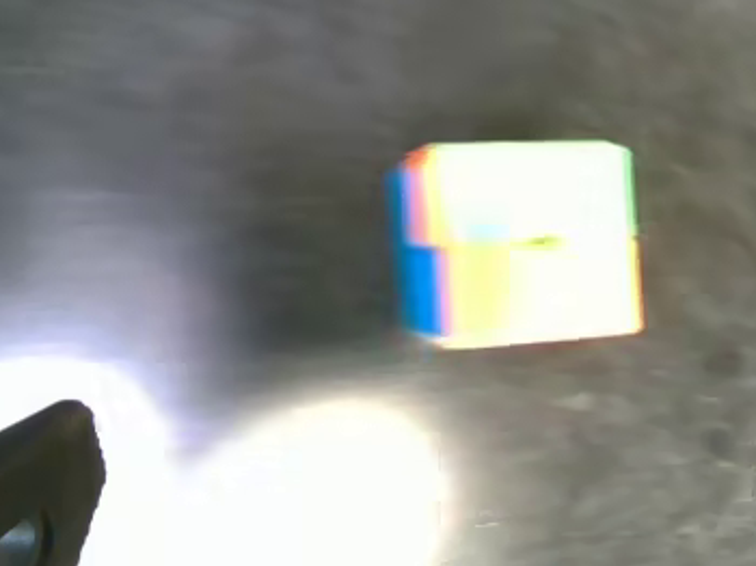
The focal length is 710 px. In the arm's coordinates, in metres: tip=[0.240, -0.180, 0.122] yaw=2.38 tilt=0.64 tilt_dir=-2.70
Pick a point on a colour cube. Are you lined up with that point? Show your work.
Colour cube: pixel (515, 219)
Going straight down, the gripper lands at: (339, 338)
Error right in the picture ~ 0.041 m
Error up in the picture ~ 0.035 m
Picture right, in the arm's axes = (cos(yaw), sin(yaw)) = (cos(2.38), sin(2.38)) = (-0.724, 0.690)
Picture up, in the arm's axes = (-sin(yaw), cos(yaw)) = (-0.690, -0.724)
Move = error right * picture right + error up * picture up = 0.041 * (-0.724, 0.690) + 0.035 * (-0.690, -0.724) = (-0.054, 0.003) m
Goal = tip + move = (0.240, -0.180) + (-0.054, 0.003) = (0.186, -0.177) m
Length of the move = sqrt((-0.054)**2 + 0.003**2) = 0.054 m
Lined up (within 0.02 m)? 0.054 >= 0.02, so no
